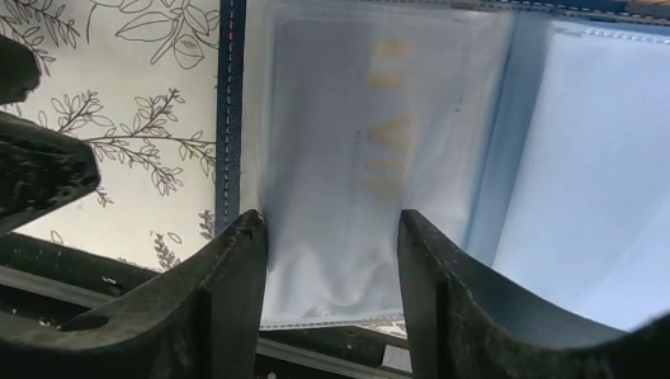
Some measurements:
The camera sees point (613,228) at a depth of 14.8 centimetres.
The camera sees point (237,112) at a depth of 15.7 centimetres.
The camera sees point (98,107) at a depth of 16.6 centimetres.
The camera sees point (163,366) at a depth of 6.2 centimetres.
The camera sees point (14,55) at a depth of 14.3 centimetres.
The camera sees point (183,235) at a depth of 18.2 centimetres.
